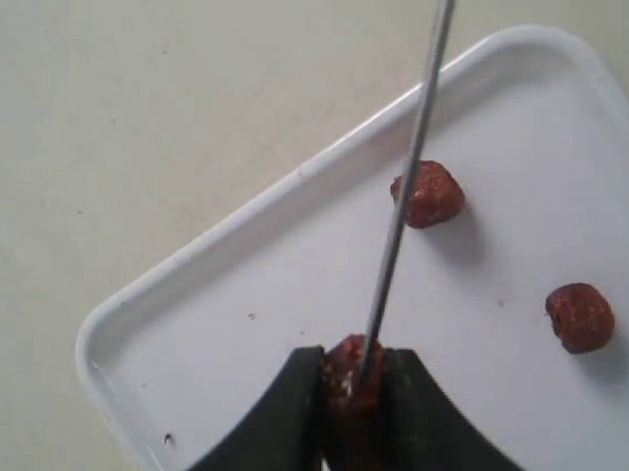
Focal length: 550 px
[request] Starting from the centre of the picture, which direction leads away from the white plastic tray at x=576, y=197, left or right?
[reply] left
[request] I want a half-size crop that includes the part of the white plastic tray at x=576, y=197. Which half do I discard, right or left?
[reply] left
